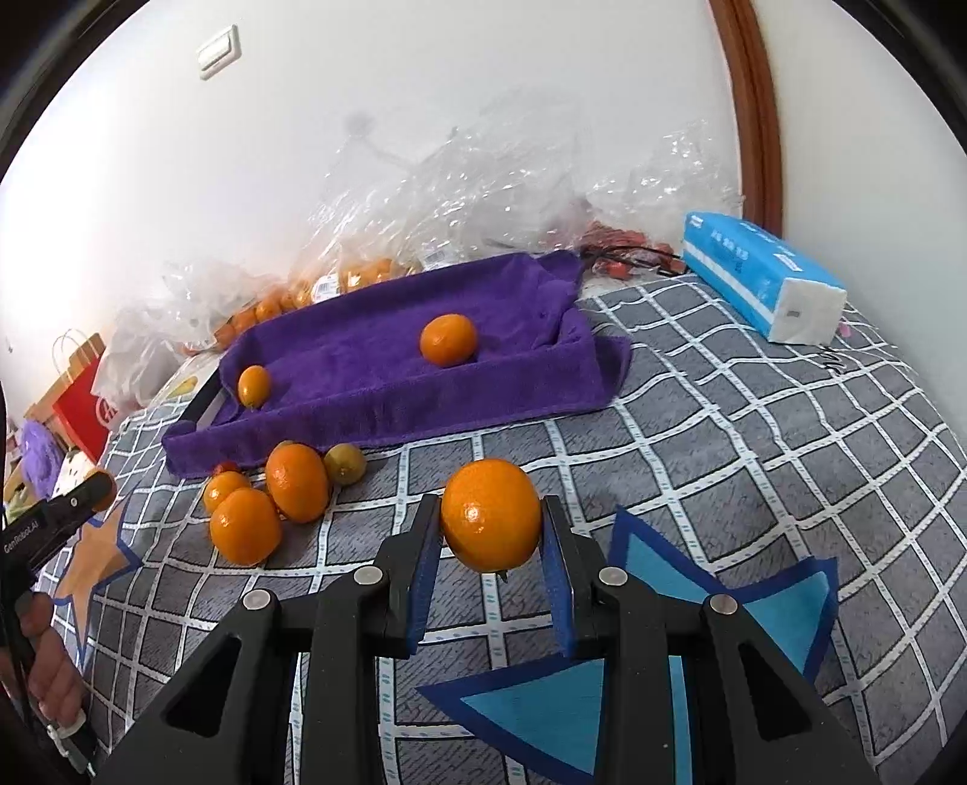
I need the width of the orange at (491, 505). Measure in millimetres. The orange at (491, 505) is approximately 28 mm in width.
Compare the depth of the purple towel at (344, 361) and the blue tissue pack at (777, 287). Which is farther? Given the purple towel at (344, 361) and the blue tissue pack at (777, 287), the farther one from the lens is the purple towel.
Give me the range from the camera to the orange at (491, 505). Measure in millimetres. The orange at (491, 505) has a depth from the camera of 99 mm.
